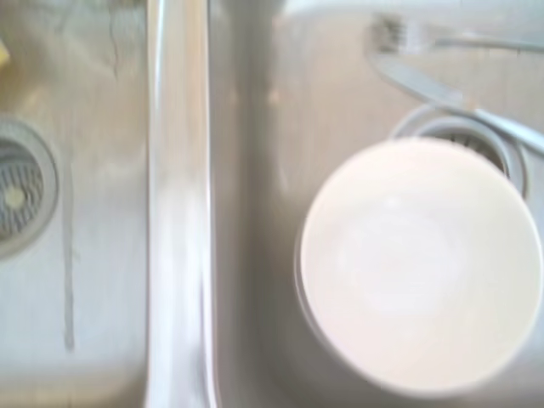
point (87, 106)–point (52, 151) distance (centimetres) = 5.0
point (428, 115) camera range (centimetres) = 44.0
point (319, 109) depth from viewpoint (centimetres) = 44.1
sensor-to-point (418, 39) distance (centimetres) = 44.4
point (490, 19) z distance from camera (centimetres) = 44.4
